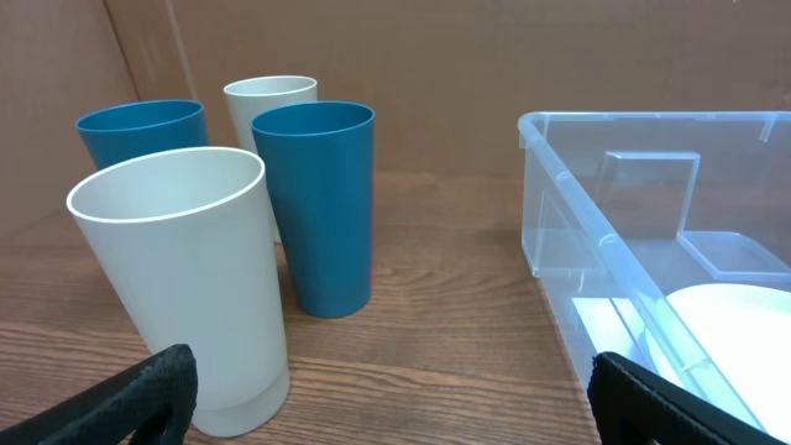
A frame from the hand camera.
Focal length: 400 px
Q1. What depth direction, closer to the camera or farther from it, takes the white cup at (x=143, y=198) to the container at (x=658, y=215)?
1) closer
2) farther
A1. 2

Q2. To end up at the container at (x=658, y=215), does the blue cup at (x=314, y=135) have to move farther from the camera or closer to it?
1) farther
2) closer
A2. 1

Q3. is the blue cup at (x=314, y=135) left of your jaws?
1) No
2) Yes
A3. 2

